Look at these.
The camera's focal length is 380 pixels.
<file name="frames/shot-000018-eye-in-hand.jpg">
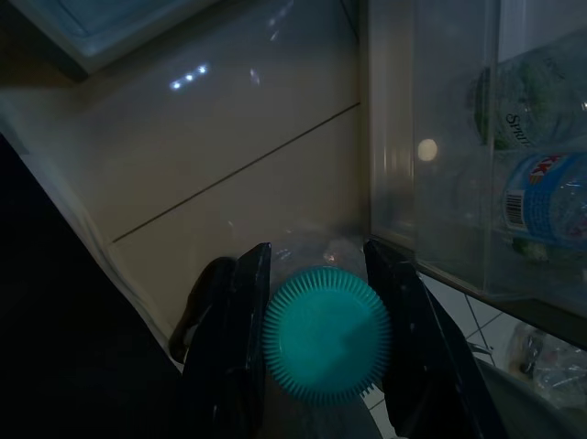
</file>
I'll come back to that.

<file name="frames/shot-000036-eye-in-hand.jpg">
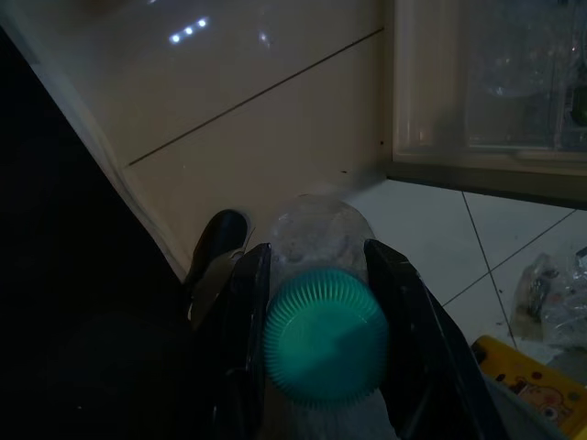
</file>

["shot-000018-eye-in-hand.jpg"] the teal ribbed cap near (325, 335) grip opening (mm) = 27
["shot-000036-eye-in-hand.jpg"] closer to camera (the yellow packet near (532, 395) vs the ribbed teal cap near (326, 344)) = ribbed teal cap
